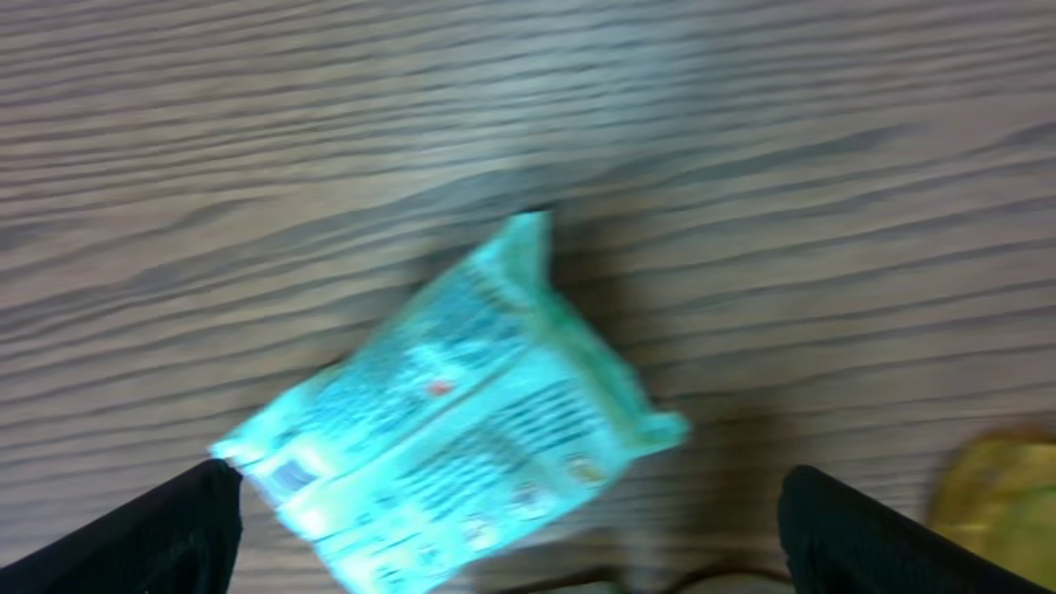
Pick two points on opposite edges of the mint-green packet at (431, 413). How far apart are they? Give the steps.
True size ≈ 7.2 cm
Edge pixels: (377, 332), (516, 539)
Size in pixels = √((516 - 377)² + (539 - 332)²) = 249 px
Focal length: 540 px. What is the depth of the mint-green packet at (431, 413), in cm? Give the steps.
Depth = focal length × true size / size in pixels = 540 × 7.2 / 249 = 15.6 cm
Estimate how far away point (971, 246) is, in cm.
14.6
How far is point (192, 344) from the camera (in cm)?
17.5
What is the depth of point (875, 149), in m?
0.142
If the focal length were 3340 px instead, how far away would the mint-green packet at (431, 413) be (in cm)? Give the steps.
Depth = focal length × true size / size in pixels = 3340 × 7.2 / 249 = 96.6 cm
